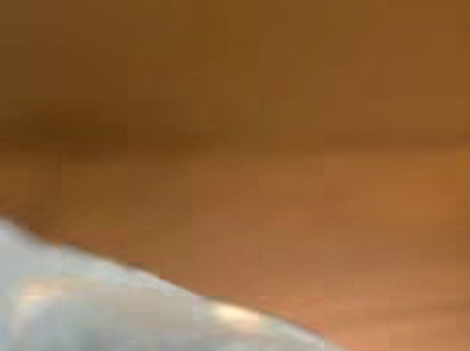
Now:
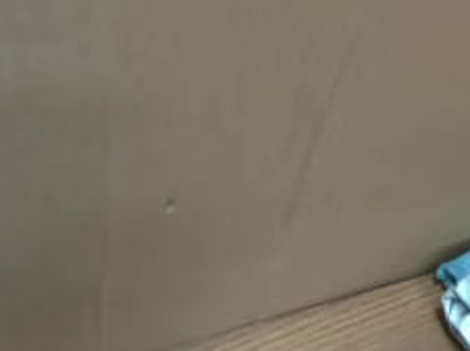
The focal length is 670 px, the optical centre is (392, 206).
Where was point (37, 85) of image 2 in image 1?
out of view
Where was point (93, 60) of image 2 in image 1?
out of view
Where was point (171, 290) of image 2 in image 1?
[447, 74]
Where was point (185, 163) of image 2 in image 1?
out of view
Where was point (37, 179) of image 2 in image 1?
out of view
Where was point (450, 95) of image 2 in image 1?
out of view
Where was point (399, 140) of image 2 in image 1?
out of view
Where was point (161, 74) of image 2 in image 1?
out of view
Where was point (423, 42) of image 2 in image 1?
out of view
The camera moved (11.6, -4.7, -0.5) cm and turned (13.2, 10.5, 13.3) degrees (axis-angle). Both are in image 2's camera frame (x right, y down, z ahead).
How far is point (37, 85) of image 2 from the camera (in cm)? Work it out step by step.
In image 1: out of view, so can't triangulate
Depth ≈ 33.0 cm
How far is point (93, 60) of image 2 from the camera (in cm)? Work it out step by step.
In image 1: out of view, so can't triangulate
Depth ≈ 33.4 cm
